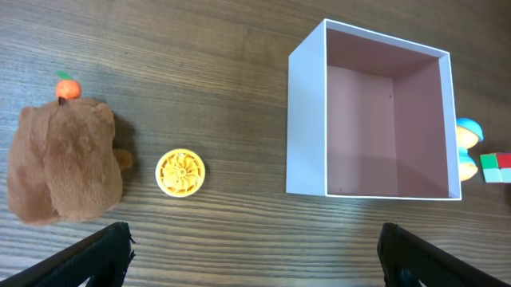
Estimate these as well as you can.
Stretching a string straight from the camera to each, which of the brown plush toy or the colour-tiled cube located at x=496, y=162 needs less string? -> the brown plush toy
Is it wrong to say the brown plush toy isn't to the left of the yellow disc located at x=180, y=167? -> yes
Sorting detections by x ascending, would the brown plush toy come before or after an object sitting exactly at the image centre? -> before
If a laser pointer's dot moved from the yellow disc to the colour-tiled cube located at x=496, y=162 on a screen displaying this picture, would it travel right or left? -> right
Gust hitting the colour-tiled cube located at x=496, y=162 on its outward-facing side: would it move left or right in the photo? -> left
